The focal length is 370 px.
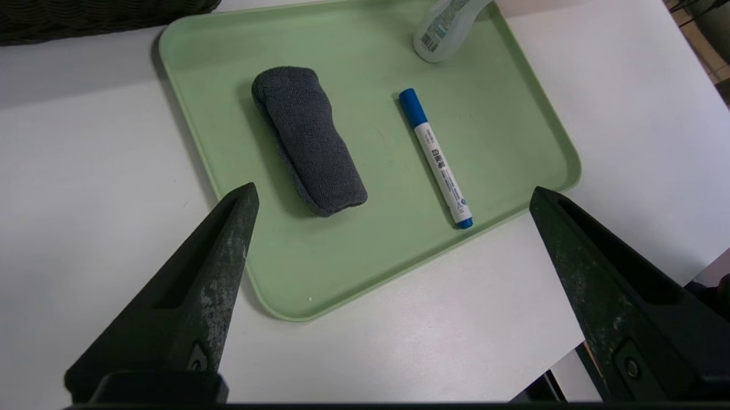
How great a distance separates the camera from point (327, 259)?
11.73 inches

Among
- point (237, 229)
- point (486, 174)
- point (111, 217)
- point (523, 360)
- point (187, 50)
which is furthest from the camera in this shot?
point (486, 174)

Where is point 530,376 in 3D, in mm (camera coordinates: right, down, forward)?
(152, 155, 333)

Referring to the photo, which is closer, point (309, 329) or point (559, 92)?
point (309, 329)

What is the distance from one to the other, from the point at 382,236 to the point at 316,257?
0.203 feet

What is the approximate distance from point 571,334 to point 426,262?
17.1 cm

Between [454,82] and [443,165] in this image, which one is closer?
[443,165]

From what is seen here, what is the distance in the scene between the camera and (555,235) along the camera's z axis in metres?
0.11

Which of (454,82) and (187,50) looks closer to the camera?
(187,50)

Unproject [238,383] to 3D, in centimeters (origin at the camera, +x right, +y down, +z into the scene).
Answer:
(-8.7, 12.3, 25.4)

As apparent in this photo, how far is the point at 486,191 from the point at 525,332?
140 millimetres

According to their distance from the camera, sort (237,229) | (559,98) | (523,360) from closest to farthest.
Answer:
(237,229), (523,360), (559,98)

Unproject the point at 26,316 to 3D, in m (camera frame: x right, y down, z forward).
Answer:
(-0.209, 0.068, 0.226)

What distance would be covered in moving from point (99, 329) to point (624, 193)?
0.54 metres

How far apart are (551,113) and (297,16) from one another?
0.30 meters

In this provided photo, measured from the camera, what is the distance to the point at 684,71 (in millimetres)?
578

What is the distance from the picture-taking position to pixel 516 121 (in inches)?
16.42

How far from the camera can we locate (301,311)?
0.921 ft

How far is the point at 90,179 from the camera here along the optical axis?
25.9 centimetres

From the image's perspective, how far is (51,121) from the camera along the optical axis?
261 millimetres

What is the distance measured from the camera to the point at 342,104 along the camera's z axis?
345mm

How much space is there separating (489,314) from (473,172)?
0.456 ft

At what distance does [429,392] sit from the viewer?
29.7cm
